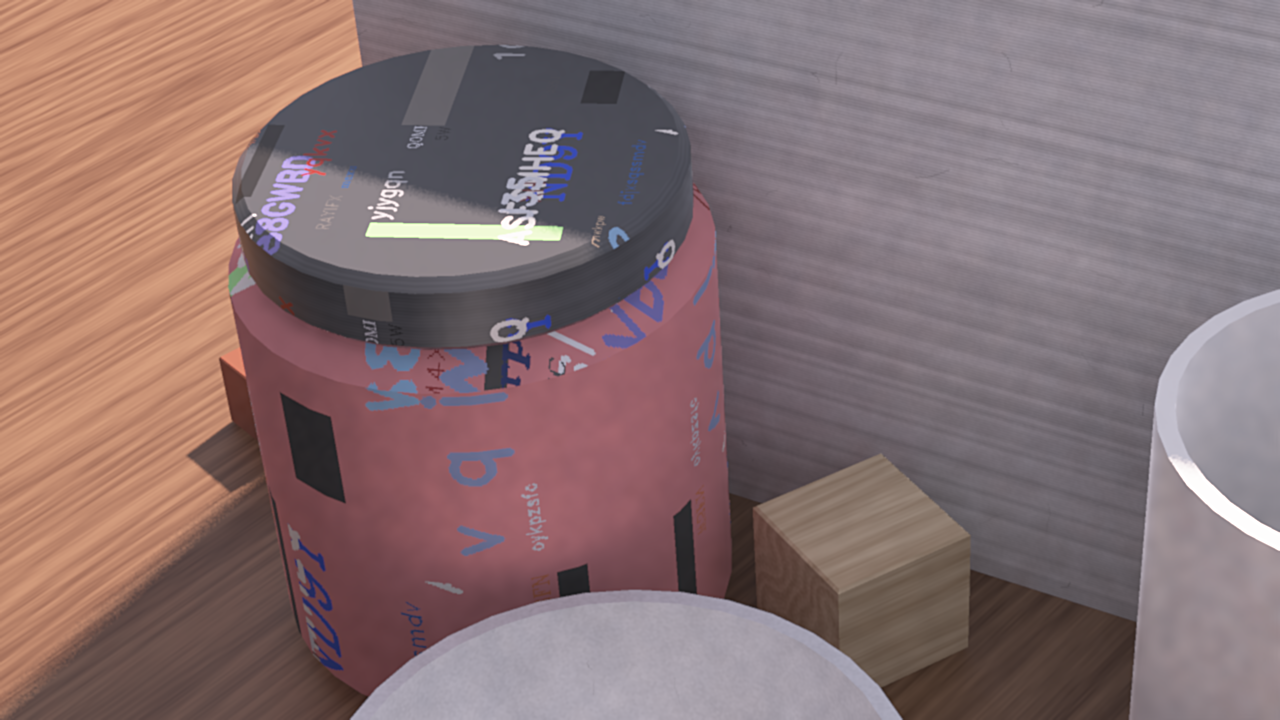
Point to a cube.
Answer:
(866, 568)

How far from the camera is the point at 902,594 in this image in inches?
17.64

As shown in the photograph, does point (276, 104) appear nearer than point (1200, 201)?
No

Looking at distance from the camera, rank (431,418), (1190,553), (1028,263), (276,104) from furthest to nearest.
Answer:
(276,104) → (1028,263) → (431,418) → (1190,553)

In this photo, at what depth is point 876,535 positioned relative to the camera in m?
0.45

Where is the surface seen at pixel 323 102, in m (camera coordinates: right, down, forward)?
(-0.058, -0.048, 0.446)

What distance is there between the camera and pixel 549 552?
42.8 cm

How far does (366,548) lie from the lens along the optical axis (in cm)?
43.2

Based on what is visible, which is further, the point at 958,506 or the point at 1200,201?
the point at 958,506

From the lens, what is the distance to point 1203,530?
13.91 inches

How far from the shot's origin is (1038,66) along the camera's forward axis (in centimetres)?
41.1

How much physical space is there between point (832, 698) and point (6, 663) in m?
0.17

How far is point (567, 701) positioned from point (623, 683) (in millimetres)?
10

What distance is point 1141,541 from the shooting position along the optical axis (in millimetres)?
458

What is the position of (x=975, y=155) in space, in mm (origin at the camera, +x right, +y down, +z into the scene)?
(59, -36, 428)

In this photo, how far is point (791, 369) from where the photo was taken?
0.48m

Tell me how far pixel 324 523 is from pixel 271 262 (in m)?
0.05

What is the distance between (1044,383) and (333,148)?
13.8 cm
